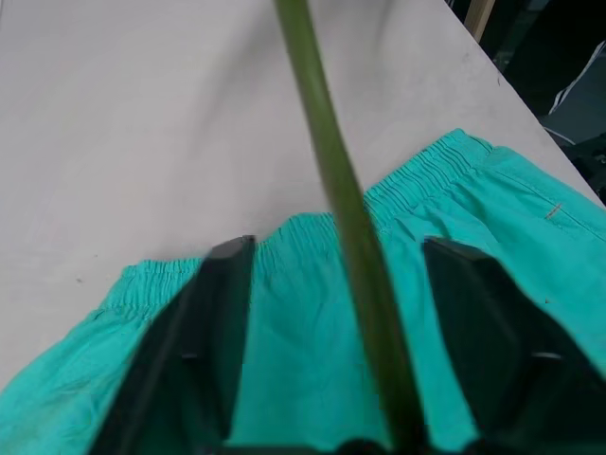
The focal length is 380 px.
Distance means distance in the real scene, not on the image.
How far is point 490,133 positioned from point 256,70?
6.68 inches

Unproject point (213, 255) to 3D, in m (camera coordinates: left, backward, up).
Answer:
(0.021, -0.088, -0.006)

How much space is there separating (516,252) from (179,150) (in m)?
0.208

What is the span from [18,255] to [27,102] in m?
0.137

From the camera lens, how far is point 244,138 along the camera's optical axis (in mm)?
246

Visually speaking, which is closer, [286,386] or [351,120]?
[286,386]

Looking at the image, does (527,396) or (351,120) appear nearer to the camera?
(527,396)

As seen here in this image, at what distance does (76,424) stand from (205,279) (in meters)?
0.129

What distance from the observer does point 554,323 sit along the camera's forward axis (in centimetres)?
6.9

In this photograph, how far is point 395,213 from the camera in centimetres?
18.9

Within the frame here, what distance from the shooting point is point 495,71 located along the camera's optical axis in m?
0.256

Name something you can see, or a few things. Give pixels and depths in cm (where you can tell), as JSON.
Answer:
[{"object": "wire hanger", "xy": [336, 171]}, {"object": "gathered waistband", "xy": [312, 228], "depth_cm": 18.3}]

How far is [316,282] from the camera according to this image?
16.7 centimetres

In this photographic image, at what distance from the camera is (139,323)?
0.574 ft

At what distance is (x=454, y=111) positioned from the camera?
24.2 cm

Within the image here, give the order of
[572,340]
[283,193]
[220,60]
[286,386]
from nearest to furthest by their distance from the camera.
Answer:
[572,340], [286,386], [283,193], [220,60]

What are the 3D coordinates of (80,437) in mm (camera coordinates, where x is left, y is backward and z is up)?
(91, -152, -86)

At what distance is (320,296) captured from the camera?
16.4 centimetres
